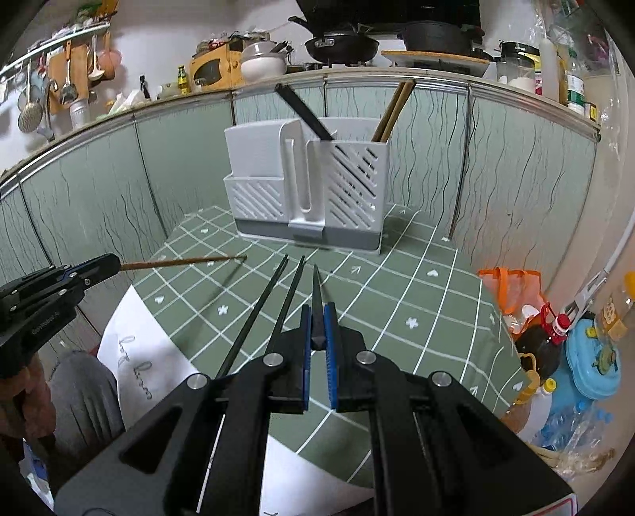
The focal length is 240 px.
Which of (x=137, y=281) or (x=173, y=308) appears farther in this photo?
(x=137, y=281)

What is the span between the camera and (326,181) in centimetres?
30.5

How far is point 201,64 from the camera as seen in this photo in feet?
3.241

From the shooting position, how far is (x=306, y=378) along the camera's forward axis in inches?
2.96

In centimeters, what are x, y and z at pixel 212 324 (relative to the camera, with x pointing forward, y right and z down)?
(26.0, -12.0, 8.4)

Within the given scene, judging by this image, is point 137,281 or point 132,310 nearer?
point 132,310

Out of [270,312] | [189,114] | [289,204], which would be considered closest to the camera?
[270,312]

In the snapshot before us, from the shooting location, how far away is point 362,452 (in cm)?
14.4

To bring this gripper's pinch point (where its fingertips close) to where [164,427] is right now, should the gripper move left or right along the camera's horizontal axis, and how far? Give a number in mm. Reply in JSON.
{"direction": "left", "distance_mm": 45}

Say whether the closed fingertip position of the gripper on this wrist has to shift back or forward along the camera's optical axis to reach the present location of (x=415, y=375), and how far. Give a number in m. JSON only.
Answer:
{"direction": "back", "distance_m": 0.056}

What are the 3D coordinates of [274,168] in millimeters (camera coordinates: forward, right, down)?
(334, -58, -122)

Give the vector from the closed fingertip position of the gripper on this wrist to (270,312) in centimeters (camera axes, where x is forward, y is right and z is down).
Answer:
(14.5, -5.2, 3.1)

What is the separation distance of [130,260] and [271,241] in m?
0.675

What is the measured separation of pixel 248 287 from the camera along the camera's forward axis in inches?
12.20

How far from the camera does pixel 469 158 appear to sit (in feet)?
1.787

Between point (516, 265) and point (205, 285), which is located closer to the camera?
point (205, 285)

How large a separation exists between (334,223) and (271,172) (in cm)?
11.9

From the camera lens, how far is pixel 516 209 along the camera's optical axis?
20.63 inches

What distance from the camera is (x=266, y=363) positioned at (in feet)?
0.252

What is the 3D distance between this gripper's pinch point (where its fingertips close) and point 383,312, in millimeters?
158

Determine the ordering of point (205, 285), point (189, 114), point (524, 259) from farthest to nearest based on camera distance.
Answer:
point (189, 114) → point (524, 259) → point (205, 285)

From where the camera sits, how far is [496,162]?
500 millimetres

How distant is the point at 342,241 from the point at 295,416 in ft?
0.807

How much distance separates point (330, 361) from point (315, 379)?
0.478ft

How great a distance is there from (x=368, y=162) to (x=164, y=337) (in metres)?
0.327

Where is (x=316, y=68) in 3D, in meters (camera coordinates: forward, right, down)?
(1.022, 0.007, -0.980)

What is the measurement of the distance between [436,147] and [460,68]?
1.517 feet
